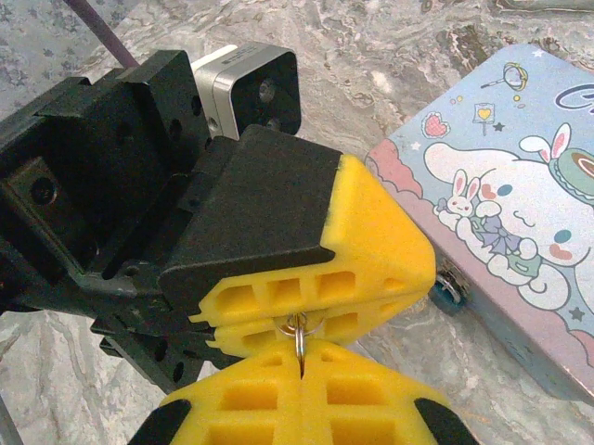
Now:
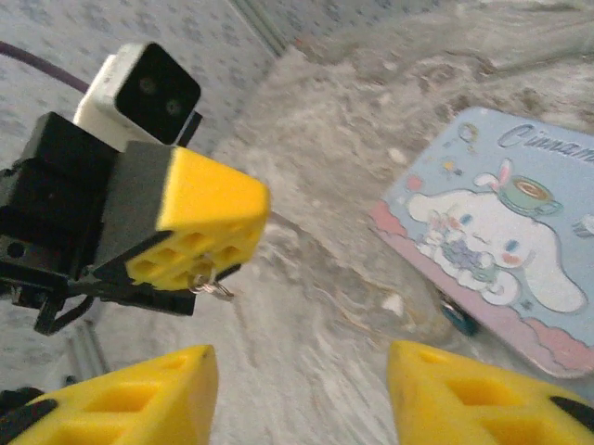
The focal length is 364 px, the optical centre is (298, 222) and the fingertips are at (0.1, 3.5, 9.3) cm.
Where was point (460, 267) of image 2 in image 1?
[494, 251]
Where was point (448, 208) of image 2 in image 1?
[482, 171]
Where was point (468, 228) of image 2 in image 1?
[507, 203]
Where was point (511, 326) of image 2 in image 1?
[556, 337]
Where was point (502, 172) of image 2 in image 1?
[558, 140]
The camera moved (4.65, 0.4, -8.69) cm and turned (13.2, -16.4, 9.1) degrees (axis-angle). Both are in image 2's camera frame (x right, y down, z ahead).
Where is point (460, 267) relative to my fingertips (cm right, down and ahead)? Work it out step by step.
In image 1: (494, 251)
Lens distortion: small
Corrected for the turn = (494, 251) rotated by (-13.2, 16.4, -9.1) degrees = (682, 306)
Parallax in x = 682 - 460 = 222 px
Pixels from centre = 682 - 298 = 384 px
Depth = (focal length * move right - pixels from centre * move ahead) / parallax = (364 * 4.65 - 384 * (-8.69)) / 222 = (1692.6 - (-3336.96)) / 222 = 5029.56 / 222 = 22.7 cm
Right of the camera = (x - centre x) * depth / focal length = (460 - 298) * 22.7 / 364 = 10.1 cm
Down from the camera = (y - centre y) * depth / focal length = (267 - 222) * 22.7 / 364 = 2.8 cm
Offset = (right, down, depth) - fingertips = (10.1, 2.8, 22.7) - (0.1, 3.5, 9.3) = (10.0, -0.7, 13.4) cm
Between the fingers? no
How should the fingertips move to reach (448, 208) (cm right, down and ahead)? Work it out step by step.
In image 1: (482, 171)
Lens distortion: small
Corrected for the turn = (482, 171) rotated by (-13.2, 16.4, -9.1) degrees = (628, 210)
Parallax in x = 628 - 448 = 180 px
Pixels from centre = 628 - 298 = 330 px
Depth = (focal length * move right - pixels from centre * move ahead) / parallax = (364 * 4.65 - 330 * (-8.69)) / 180 = (1692.6 - (-2867.7)) / 180 = 4560.3 / 180 = 25.3 cm
Right of the camera = (x - centre x) * depth / focal length = (448 - 298) * 25.3 / 364 = 10.4 cm
Down from the camera = (y - centre y) * depth / focal length = (208 - 222) * 25.3 / 364 = -1.0 cm
Offset = (right, down, depth) - fingertips = (10.4, -1.0, 25.3) - (0.1, 3.5, 9.3) = (10.3, -4.5, 16.0) cm
Between the fingers? no
